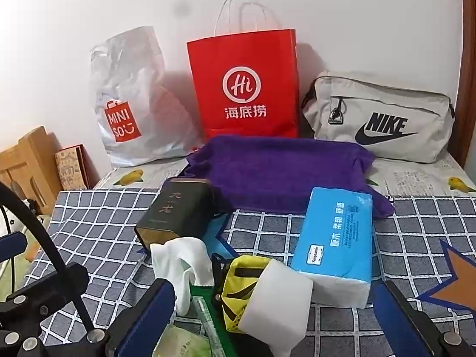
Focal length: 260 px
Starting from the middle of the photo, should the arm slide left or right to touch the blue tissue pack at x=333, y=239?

right

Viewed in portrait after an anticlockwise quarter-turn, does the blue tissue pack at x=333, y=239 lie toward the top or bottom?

top

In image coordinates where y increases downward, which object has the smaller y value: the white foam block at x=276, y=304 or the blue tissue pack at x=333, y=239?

the blue tissue pack

